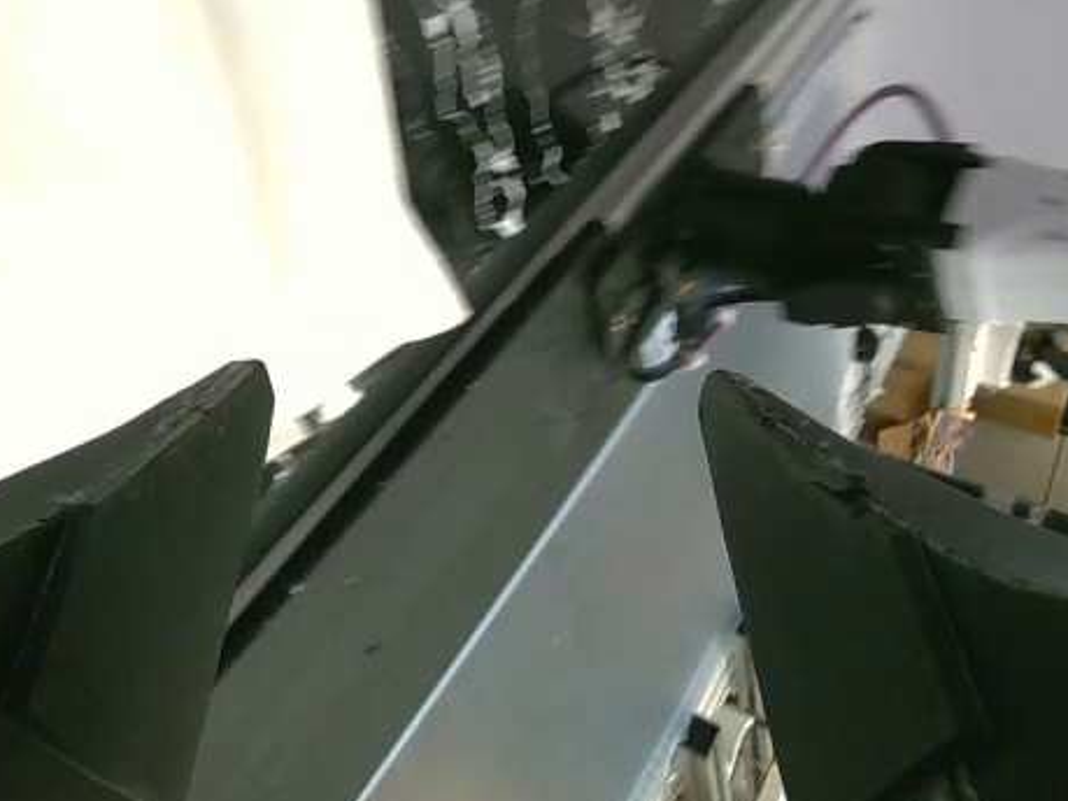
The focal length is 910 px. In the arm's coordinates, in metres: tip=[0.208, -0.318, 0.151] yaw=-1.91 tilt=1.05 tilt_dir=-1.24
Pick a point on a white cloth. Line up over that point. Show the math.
White cloth: at (77, 159)
Where the gripper would land: (69, 250)
Error right in the picture ≈ 0.004 m
Error up in the picture ≈ 0.023 m
Picture right, in the arm's axes = (cos(yaw), sin(yaw)) = (cos(-1.91), sin(-1.91)) = (-0.333, -0.943)
Picture up, in the arm's axes = (-sin(yaw), cos(yaw)) = (0.943, -0.333)
Move = error right * picture right + error up * picture up = 0.004 * (-0.333, -0.943) + 0.023 * (0.943, -0.333) = (0.020, -0.011) m
New position = tip + move = (0.208, -0.318) + (0.020, -0.011) = (0.228, -0.329) m
Distance to move = sqrt(0.020^2 + (-0.011)^2) = 0.023 m
Lined up to begin with (within 0.02 m)? 0.023 >= 0.02, so no
